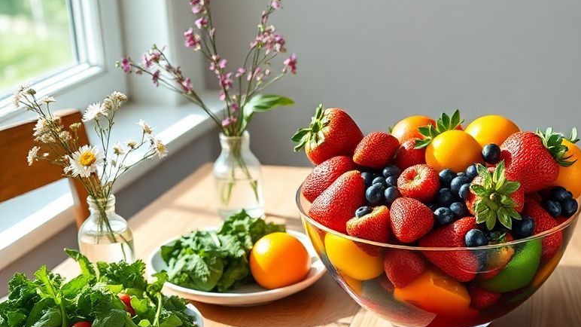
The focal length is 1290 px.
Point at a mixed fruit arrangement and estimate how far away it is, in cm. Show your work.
Pixel: (439, 212)
Edge pixels: (301, 203), (572, 220)
Size in the image = sqrt((572 - 301)^2 + (220 - 203)^2) = 272 px
Physical size: about 25.6 cm
Depth = focal length * physical size / size in the image = 1290 * 25.6 / 272 = 121.4 cm
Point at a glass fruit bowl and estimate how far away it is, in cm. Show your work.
Pixel: (438, 277)
Edge pixels: (330, 274), (546, 277)
Size in the image = sqrt((546 - 330)^2 + (277 - 274)^2) = 216 px
Physical size: about 20.4 cm
Depth = focal length * physical size / size in the image = 1290 * 20.4 / 216 = 121.8 cm
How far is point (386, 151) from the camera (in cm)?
124.1
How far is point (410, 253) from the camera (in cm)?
118.1
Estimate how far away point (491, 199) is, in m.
1.167
